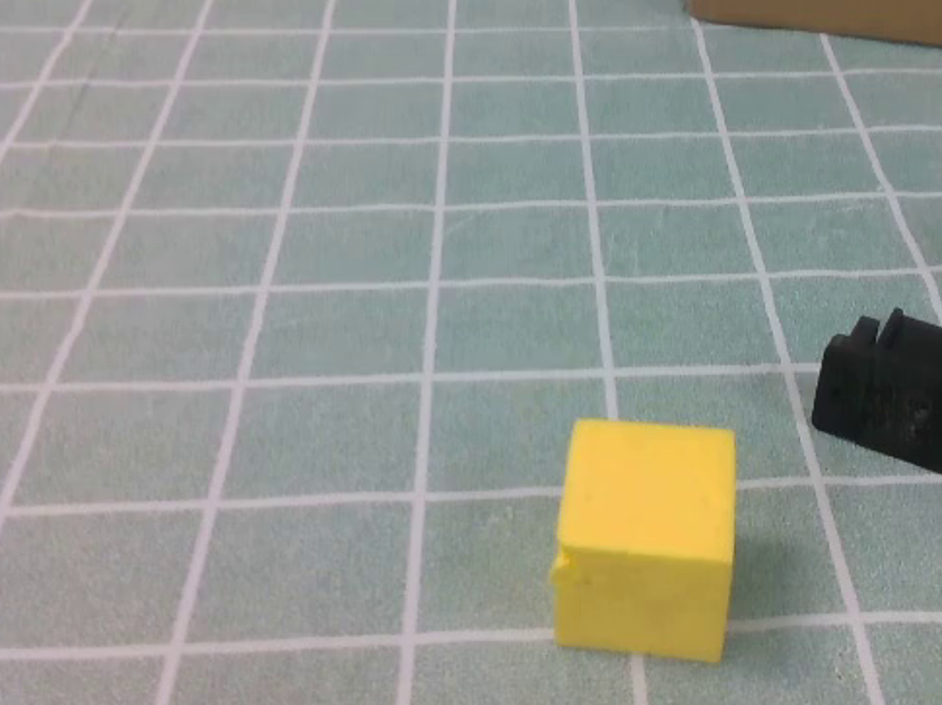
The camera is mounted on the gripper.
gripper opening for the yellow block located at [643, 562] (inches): 1.3
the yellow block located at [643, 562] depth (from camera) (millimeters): 229
